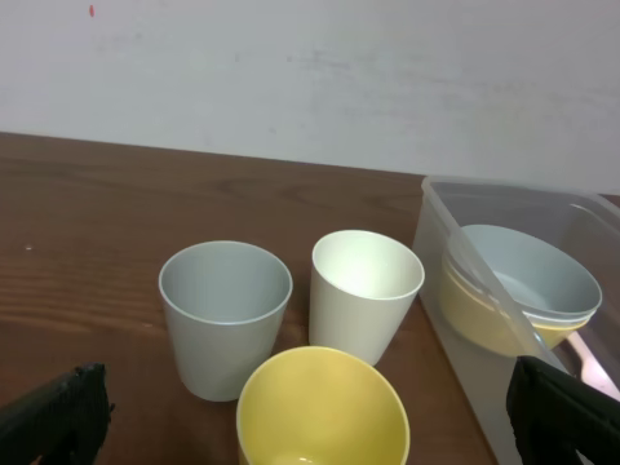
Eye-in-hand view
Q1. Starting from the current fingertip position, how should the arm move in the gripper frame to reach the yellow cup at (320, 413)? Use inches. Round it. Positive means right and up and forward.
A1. 0, -5, 4

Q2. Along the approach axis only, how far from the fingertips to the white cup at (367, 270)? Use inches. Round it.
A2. 8

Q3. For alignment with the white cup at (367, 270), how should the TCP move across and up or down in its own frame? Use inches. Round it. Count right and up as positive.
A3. 2, -4

